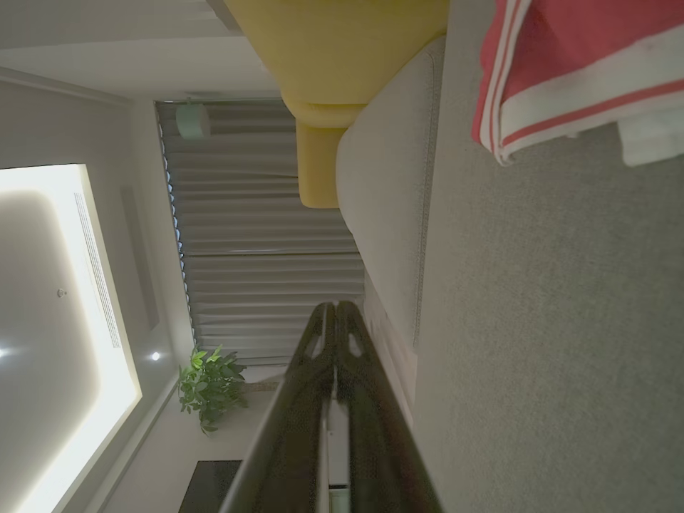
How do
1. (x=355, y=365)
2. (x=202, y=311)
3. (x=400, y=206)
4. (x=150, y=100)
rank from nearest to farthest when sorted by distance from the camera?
(x=355, y=365) → (x=400, y=206) → (x=150, y=100) → (x=202, y=311)

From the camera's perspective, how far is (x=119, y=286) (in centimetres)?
315.8

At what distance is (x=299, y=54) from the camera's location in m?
0.75

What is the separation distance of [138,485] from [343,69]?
3338mm

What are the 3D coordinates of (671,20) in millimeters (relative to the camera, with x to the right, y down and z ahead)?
(90, -65, 98)

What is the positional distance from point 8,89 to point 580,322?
3.11 meters

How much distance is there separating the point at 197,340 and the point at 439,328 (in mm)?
4344

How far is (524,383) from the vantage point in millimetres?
202

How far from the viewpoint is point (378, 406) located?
0.221 feet

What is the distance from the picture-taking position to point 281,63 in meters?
0.85

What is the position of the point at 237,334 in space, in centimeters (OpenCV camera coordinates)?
(-125.8, 94.2, 414.8)

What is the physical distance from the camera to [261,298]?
13.250 feet

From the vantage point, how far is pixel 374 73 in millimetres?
899

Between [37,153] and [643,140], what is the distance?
3.16 meters

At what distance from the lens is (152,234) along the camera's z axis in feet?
12.12

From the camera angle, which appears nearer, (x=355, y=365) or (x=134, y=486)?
(x=355, y=365)

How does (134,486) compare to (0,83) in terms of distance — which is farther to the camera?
(134,486)

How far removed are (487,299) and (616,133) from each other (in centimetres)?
12.8

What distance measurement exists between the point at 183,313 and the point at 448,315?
417.6 cm

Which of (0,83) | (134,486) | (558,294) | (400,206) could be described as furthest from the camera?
(134,486)

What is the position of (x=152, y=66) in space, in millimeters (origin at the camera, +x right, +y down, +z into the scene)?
(-1125, -1125, 2117)

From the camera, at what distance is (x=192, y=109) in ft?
9.75

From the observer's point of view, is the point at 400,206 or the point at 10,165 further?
the point at 10,165
